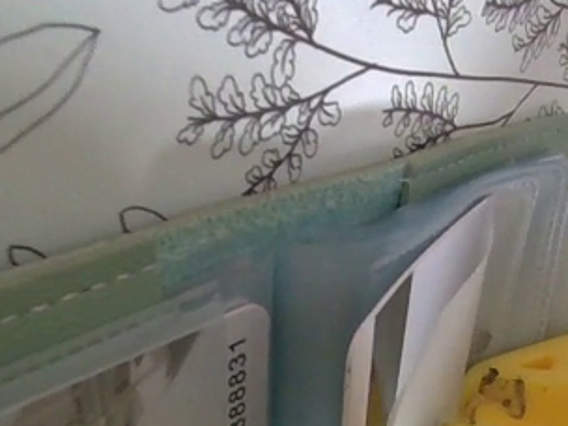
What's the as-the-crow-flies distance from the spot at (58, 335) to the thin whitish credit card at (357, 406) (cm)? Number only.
3.9
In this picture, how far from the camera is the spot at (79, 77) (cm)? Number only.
6.9
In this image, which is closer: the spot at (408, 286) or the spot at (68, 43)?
spot at (68, 43)
